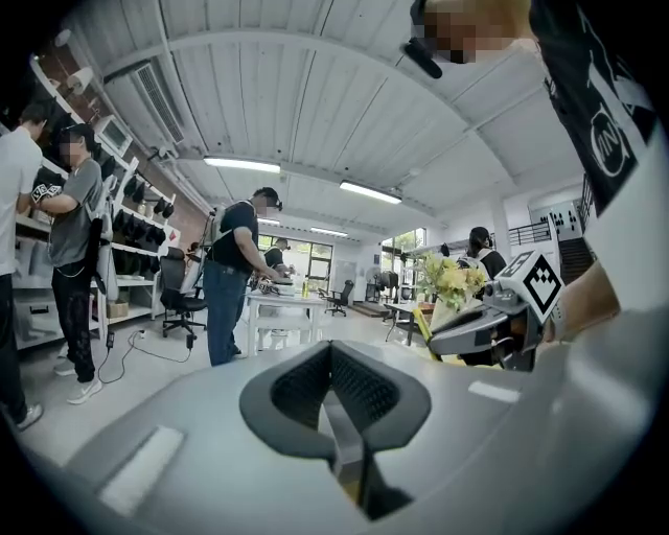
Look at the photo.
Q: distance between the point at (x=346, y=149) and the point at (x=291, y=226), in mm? 3521 mm
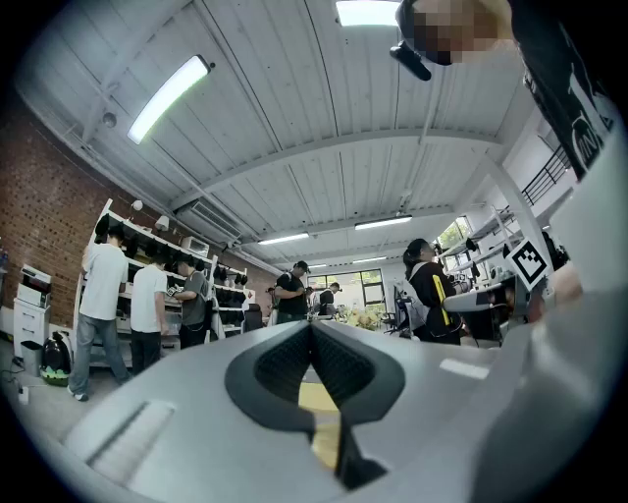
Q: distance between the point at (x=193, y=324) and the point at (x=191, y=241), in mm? 1500 mm
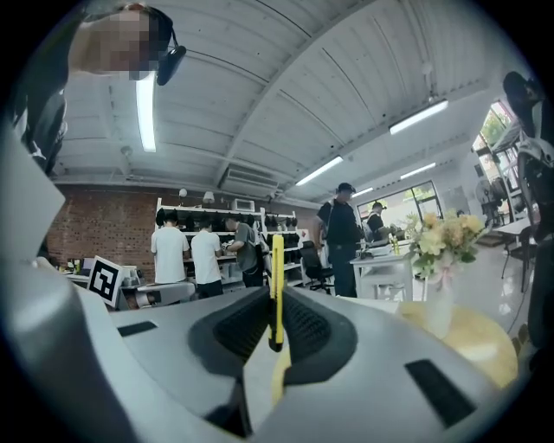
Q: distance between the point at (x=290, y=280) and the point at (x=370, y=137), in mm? 3869 mm
